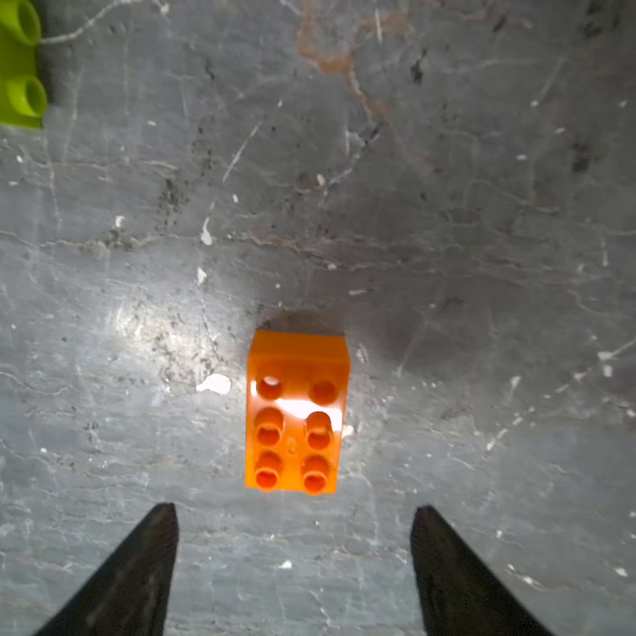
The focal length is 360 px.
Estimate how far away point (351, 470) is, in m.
0.145
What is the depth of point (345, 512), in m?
0.151
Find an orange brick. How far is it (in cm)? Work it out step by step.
Location: (298, 367)
Edge pixels: (246, 409), (343, 416)
Apparent span = sqrt((343 - 246)^2 + (416 - 409)^2) = 97 px
Actual span ≈ 3.0 cm
Distance = focal length * actual span / apparent span = 360 * 3.0 / 97 = 11.1 cm
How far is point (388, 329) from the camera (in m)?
0.125
